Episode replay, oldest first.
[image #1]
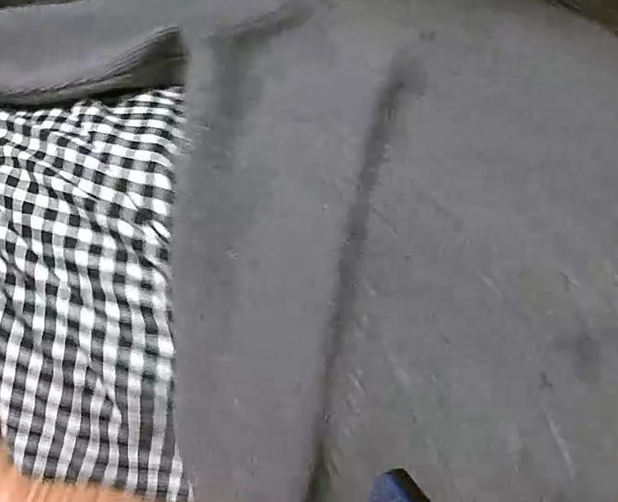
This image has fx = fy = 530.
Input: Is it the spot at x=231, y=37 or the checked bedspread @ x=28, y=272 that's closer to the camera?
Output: The checked bedspread @ x=28, y=272.
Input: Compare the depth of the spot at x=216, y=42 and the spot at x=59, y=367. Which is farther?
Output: The spot at x=216, y=42.
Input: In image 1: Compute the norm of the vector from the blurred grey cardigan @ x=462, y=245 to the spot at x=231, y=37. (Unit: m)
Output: 0.197 m.
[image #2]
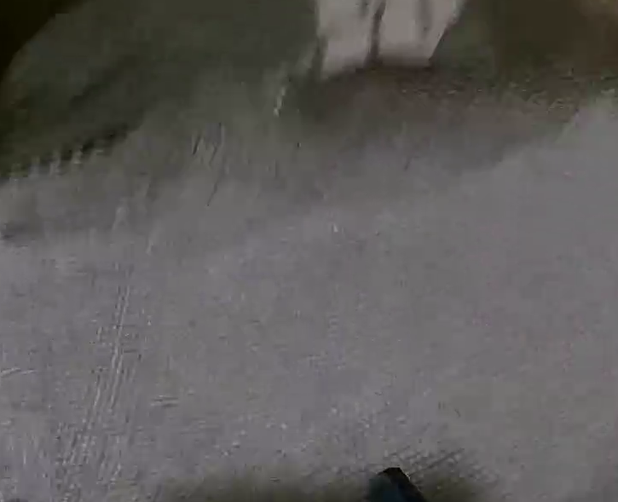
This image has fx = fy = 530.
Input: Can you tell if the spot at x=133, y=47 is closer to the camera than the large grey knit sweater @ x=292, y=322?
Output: Nope.
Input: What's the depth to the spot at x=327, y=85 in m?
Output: 0.378 m.
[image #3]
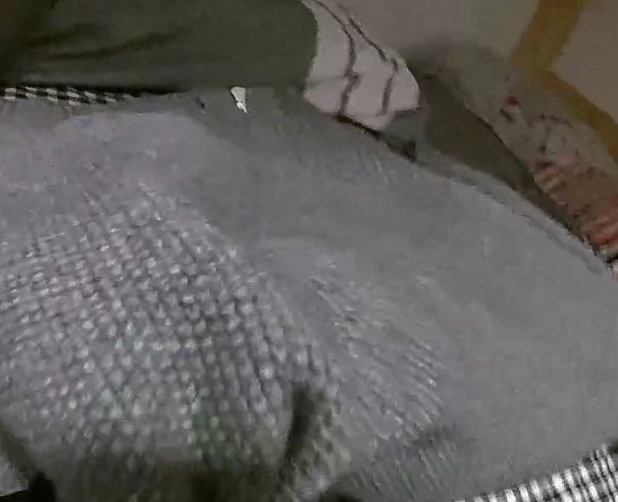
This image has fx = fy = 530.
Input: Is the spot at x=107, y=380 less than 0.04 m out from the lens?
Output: Nope.
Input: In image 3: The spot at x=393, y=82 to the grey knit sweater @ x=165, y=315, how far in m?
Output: 0.515 m.
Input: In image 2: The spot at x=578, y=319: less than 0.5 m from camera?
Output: Yep.
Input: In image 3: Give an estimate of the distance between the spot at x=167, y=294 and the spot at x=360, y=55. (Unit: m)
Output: 0.480 m.
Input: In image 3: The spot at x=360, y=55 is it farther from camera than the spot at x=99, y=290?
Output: Yep.
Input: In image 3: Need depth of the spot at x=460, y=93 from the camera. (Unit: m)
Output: 1.159 m.
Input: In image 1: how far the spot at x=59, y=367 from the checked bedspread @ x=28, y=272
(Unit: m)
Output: 0.057 m.
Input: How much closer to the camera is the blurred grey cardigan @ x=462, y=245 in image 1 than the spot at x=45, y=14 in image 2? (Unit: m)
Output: 0.048 m.
